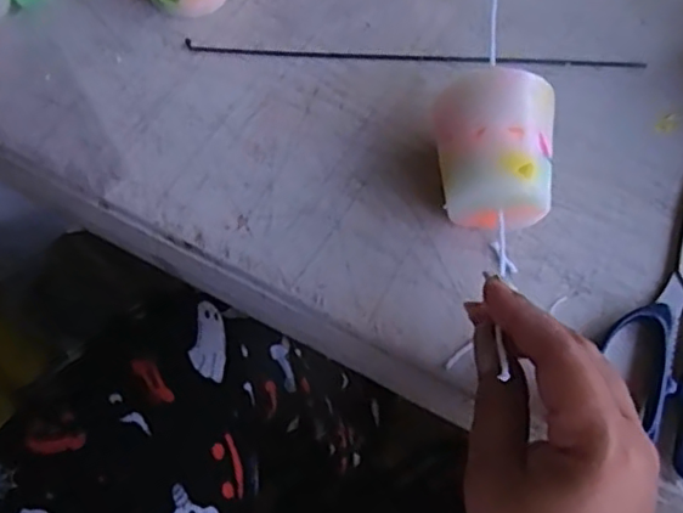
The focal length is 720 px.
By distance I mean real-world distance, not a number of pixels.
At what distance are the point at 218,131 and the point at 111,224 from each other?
75 millimetres

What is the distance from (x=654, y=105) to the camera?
0.414 metres

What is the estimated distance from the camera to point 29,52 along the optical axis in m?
0.401

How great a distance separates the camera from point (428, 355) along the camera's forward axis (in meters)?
0.338

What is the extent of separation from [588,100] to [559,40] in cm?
5.1

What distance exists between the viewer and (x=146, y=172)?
373 mm

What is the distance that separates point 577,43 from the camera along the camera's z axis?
17.11 inches

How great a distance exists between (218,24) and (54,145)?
117 mm

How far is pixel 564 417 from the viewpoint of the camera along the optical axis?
0.813ft

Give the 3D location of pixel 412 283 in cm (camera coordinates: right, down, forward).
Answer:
(3.4, 1.3, 35.3)

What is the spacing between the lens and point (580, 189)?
0.381 metres

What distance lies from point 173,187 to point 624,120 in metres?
0.244

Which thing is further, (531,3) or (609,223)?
(531,3)

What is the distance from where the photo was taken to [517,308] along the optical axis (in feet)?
0.896

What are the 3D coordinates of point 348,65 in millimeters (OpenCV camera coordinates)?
(3, -107, 412)

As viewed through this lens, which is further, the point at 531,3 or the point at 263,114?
the point at 531,3

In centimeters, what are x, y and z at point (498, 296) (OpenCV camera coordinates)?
(6.0, 1.5, 28.1)

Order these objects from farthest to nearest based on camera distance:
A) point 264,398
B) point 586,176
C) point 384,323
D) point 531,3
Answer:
point 264,398 → point 531,3 → point 586,176 → point 384,323

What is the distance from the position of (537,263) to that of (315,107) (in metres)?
0.144

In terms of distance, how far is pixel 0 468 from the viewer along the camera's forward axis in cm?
42.8

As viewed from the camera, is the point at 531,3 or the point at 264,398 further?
the point at 264,398

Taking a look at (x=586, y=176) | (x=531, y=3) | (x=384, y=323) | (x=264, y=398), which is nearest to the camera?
(x=384, y=323)

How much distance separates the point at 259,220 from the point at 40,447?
21.3 cm
